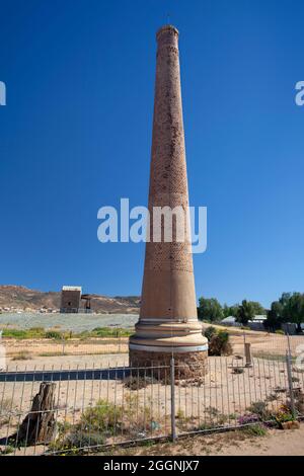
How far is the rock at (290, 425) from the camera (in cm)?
636.7
